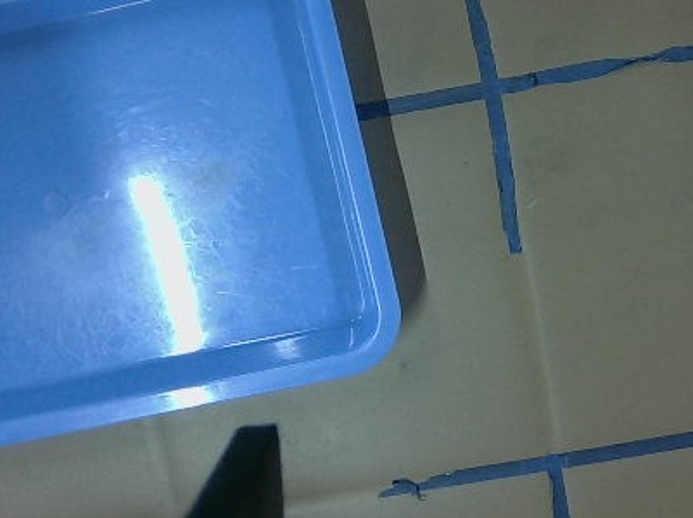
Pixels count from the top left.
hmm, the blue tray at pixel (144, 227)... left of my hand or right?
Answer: Left.
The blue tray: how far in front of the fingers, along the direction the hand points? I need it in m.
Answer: About 0.331 metres.
